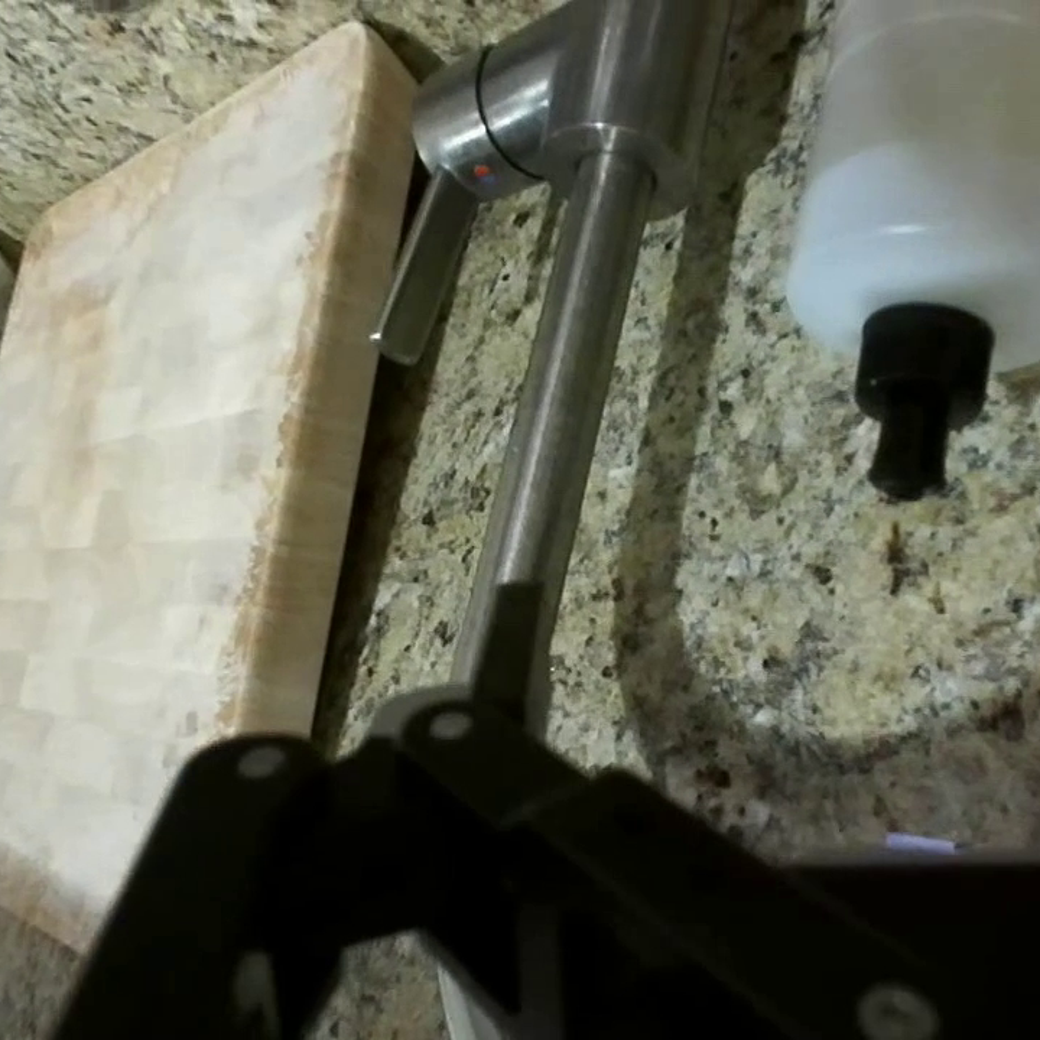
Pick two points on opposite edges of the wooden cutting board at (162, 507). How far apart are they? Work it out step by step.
Physical size ≈ 37.5 cm
Endpoints: (54, 935), (273, 70)
Apparent size = sqrt((273 - 54)^2 + (935 - 70)^2) = 892 px
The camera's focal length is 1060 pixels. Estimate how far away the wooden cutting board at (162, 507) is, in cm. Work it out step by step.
Depth = focal length * physical size / apparent size = 1060 * 37.5 / 892 = 44.6 cm
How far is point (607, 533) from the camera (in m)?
0.34
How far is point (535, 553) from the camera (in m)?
0.28
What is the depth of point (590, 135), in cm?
30.9
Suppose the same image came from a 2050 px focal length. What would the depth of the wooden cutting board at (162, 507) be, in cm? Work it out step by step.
Depth = focal length * physical size / apparent size = 2050 * 37.5 / 892 = 86.2 cm
